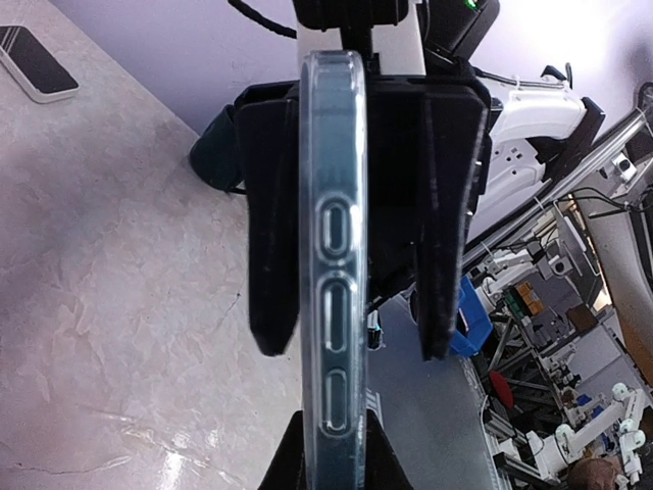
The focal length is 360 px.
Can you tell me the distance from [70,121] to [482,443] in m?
0.836

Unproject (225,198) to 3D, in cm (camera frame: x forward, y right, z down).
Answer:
(46.4, -13.5, -6.2)

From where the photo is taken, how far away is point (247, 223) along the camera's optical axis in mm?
467

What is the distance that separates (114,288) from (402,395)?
0.409 m

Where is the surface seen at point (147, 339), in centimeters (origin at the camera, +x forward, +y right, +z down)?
(24.3, -13.6, 7.1)

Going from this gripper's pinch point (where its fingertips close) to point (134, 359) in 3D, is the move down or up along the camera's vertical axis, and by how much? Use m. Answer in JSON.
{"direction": "down", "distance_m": 0.030}

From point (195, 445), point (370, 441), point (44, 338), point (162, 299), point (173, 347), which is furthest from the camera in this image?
point (162, 299)

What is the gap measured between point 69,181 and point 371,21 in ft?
0.973

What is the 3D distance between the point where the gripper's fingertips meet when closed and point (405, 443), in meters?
0.392

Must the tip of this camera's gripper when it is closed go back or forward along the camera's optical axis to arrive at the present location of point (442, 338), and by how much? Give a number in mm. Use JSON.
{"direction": "back", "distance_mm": 18}

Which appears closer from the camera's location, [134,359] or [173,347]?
[134,359]

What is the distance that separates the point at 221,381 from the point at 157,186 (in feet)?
0.731

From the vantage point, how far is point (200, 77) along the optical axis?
21.10 inches

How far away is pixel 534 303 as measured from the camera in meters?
3.360

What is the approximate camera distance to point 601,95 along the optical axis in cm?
53.5

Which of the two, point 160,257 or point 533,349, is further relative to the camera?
point 533,349

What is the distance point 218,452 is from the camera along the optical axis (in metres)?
0.225

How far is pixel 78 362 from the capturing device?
185 mm

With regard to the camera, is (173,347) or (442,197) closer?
(442,197)

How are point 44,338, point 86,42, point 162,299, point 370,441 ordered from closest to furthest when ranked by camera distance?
point 370,441
point 44,338
point 162,299
point 86,42

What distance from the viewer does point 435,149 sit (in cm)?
9.3

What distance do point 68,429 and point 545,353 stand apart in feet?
12.538

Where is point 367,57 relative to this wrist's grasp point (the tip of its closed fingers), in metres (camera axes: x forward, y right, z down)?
(0.023, 0.013, -0.118)

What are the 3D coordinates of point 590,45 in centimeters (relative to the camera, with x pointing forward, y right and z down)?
(48.4, 50.1, -38.2)

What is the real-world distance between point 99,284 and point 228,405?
139mm

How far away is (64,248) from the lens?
225mm

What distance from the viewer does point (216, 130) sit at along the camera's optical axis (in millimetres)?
421
